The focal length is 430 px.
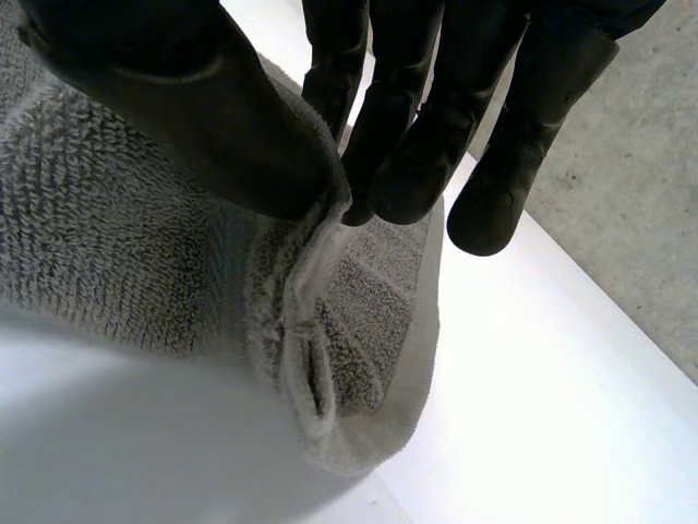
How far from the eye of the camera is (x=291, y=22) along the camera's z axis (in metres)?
0.585

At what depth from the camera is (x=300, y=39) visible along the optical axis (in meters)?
0.558

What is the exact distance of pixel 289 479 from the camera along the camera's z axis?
15.1 cm

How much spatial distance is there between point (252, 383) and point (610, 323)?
50.4cm

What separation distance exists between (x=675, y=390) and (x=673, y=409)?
0.063 m

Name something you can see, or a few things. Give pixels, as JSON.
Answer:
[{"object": "towel", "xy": [109, 239]}]

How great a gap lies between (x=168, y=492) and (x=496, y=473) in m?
0.165

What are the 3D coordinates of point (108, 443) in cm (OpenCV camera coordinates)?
(-7.2, 5.6, 12.9)

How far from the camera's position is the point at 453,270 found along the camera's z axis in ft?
1.163

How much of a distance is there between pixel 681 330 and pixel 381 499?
0.571 metres

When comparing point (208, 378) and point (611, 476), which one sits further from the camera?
point (611, 476)

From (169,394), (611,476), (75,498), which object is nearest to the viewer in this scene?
(75,498)

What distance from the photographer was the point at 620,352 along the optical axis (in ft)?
1.539

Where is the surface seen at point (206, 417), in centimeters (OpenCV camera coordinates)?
(-4.8, 5.6, 14.9)

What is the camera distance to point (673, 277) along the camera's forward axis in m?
0.548

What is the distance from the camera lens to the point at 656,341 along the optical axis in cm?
57.0

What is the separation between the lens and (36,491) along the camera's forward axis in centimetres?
11.4

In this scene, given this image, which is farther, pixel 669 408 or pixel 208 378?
pixel 669 408
